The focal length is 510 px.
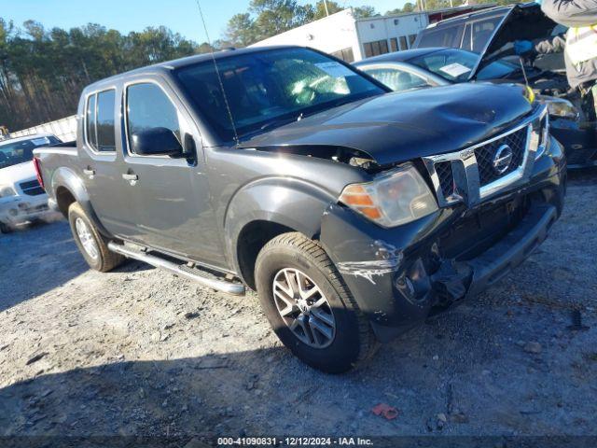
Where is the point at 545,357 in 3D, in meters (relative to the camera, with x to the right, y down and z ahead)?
(1.34, 0.73, 2.75)

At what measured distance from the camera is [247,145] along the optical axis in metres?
3.01

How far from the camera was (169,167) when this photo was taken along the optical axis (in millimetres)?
3516

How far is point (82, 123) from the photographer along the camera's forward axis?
16.0 ft

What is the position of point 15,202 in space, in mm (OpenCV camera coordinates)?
(-4937, -382, 8820)

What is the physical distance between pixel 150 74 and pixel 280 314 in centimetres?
201

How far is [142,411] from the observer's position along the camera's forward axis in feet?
9.97

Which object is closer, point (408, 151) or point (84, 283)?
point (408, 151)

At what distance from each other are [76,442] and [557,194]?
3210 mm

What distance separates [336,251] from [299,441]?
0.97 m

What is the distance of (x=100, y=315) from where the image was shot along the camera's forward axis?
463cm

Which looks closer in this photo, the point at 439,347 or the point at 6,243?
the point at 439,347

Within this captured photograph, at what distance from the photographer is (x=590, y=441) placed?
2168 millimetres

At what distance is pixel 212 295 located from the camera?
4.53 meters

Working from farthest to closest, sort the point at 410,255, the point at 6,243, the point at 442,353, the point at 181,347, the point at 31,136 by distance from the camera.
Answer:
the point at 31,136, the point at 6,243, the point at 181,347, the point at 442,353, the point at 410,255

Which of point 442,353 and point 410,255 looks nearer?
point 410,255

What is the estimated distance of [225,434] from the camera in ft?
8.81

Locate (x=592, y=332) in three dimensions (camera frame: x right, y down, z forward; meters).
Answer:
(1.67, 0.62, 2.87)

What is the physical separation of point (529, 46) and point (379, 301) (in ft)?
13.6

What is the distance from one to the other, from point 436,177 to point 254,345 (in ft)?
5.88

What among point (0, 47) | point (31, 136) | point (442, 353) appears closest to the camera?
point (442, 353)

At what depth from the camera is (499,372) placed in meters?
2.71

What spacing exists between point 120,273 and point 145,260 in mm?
1433
